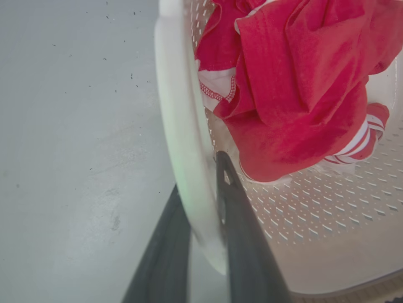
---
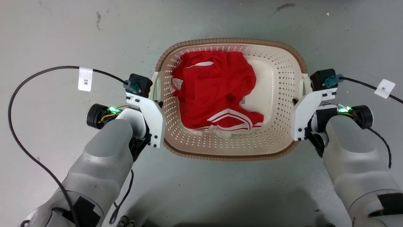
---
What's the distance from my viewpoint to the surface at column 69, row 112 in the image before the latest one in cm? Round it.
25
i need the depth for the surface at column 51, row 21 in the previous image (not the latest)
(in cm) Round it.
22
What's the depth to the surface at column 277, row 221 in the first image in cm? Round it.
20
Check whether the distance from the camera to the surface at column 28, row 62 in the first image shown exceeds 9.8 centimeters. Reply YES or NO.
YES
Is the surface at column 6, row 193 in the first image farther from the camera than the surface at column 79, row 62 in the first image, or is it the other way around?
surface at column 6, row 193 in the first image
